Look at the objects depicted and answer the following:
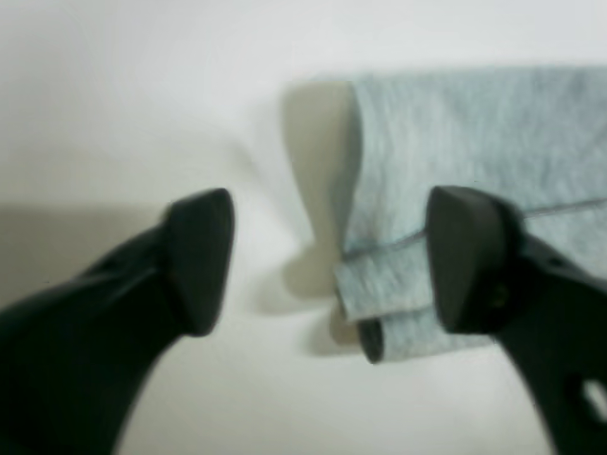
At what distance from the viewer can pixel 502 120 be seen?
0.650 feet

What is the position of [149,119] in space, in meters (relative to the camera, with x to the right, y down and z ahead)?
(-0.082, -0.058, 0.195)

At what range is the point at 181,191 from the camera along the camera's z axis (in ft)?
0.63

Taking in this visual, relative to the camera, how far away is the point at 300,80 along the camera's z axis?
0.648 ft

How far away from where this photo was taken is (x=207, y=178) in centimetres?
19.3

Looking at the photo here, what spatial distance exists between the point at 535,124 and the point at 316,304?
17.4cm

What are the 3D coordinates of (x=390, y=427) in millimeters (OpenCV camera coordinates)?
(50, 116, 193)

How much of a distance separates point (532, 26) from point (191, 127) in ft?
0.71

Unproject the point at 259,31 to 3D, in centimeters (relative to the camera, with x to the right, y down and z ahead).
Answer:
(-2.4, -11.1, 19.9)

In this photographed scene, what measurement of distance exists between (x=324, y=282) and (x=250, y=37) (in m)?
0.14

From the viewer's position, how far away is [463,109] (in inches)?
7.72

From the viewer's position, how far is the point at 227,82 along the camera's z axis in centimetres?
19.7

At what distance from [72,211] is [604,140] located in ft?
1.04

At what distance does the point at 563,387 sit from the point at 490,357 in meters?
0.16

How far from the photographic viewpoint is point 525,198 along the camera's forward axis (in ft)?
0.66

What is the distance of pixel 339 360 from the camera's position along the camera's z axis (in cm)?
19.1

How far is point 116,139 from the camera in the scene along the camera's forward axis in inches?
7.63

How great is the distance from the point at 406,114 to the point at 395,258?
3.27 inches
